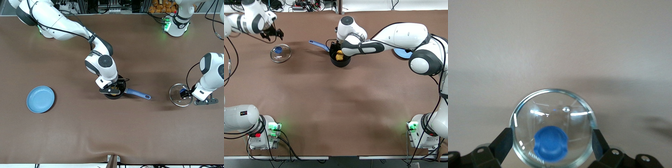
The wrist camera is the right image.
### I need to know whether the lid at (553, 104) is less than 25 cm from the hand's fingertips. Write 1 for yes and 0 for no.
1

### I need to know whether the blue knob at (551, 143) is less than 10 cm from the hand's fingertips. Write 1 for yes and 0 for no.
1

